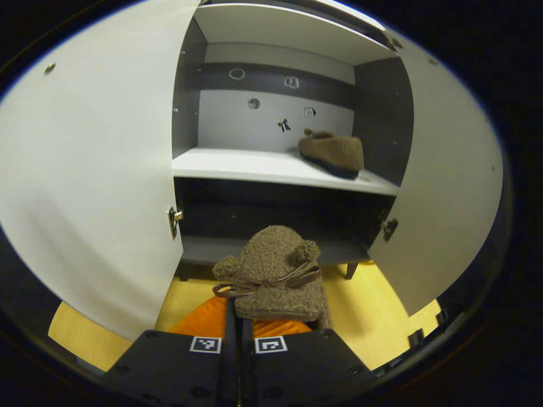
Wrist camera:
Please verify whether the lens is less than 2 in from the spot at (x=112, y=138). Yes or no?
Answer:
No.
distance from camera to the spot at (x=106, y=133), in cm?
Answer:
Roughly 8.8 cm.
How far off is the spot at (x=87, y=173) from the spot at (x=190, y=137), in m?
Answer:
Roughly 0.360 m.
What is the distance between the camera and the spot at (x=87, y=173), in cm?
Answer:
Roughly 7.7 cm.
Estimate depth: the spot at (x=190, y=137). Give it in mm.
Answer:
Roughly 391 mm.
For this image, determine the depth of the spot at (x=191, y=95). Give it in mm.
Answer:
Roughly 326 mm.
